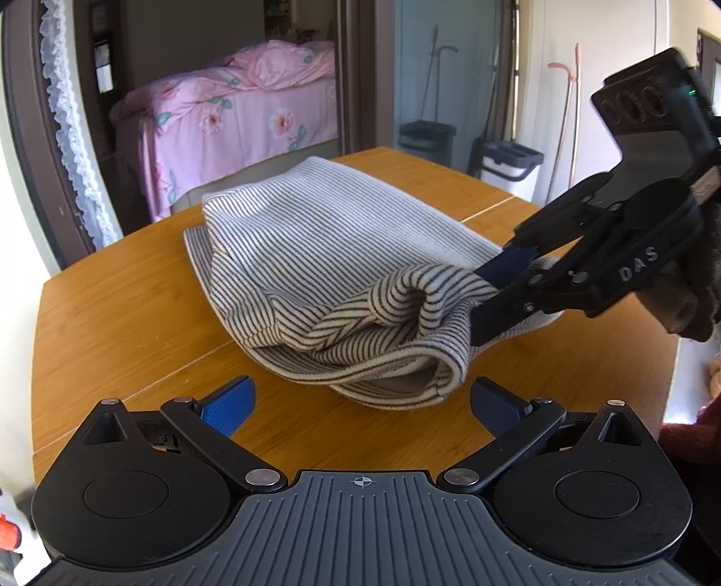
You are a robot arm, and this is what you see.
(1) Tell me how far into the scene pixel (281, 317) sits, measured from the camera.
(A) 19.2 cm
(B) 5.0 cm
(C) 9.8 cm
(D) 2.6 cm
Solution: (A) 19.2 cm
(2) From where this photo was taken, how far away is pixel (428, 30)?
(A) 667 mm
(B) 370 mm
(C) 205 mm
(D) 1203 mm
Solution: (D) 1203 mm
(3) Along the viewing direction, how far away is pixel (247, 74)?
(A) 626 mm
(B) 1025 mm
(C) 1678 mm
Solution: (B) 1025 mm
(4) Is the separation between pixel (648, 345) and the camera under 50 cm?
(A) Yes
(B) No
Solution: (A) Yes
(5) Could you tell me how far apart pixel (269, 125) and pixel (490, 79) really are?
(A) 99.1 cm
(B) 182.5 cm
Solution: (A) 99.1 cm
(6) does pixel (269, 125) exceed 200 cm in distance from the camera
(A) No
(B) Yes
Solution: (A) No
